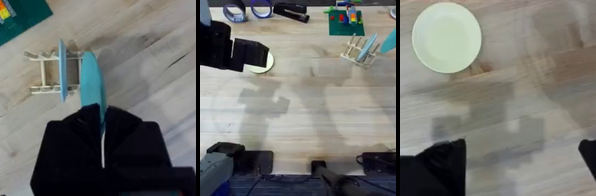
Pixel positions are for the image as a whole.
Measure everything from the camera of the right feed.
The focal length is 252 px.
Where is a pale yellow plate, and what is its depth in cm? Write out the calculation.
Location: (447, 37)
Edges: (412, 38), (482, 38)
Size in the image = 482 - 412 = 70 px
Real size: about 11.7 cm
Distance = focal length * real size / size in the image = 252 * 11.7 / 70 = 42.1 cm
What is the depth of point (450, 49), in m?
0.425
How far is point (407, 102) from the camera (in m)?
0.432
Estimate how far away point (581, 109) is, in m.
0.447
